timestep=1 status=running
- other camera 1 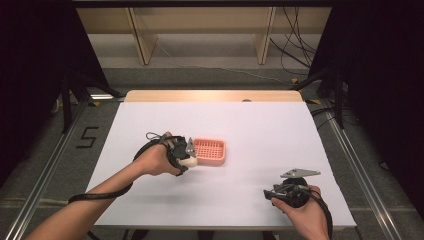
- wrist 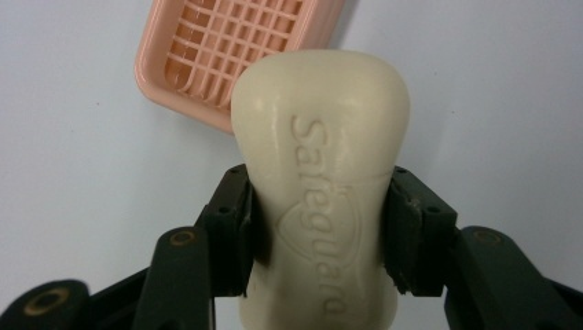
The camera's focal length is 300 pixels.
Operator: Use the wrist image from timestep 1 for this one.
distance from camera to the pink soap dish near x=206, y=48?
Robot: Roughly 6.4 in from the viewpoint.
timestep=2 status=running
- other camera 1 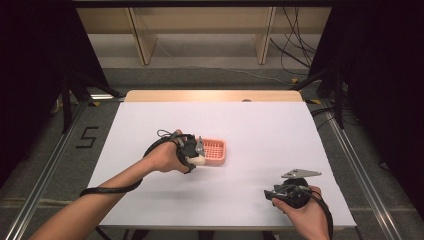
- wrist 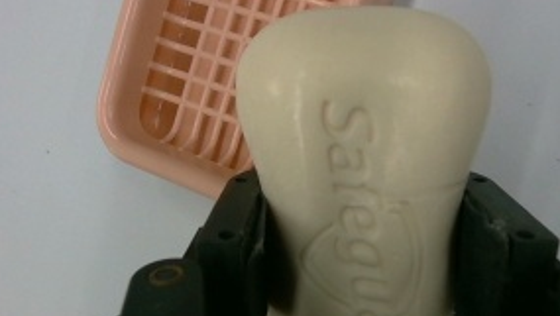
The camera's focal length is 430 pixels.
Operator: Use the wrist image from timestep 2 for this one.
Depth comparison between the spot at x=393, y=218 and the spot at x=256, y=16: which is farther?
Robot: The spot at x=256, y=16, it's more distant.
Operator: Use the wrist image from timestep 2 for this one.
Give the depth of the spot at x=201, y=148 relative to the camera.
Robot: Estimated at 6.5 in.
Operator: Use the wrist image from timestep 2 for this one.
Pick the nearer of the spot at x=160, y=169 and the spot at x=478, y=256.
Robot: The spot at x=478, y=256 sits closer.
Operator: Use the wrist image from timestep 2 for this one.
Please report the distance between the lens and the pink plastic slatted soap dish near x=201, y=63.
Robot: Maybe 6.6 in.
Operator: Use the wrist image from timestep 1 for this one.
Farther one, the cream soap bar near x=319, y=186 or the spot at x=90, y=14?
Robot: The spot at x=90, y=14 is further.
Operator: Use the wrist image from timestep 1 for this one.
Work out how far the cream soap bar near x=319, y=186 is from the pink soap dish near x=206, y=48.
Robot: About 4.8 in apart.
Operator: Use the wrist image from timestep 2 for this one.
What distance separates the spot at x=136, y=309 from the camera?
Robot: About 2.5 in.
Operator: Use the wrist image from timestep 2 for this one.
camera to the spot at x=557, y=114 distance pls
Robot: About 5.4 in.
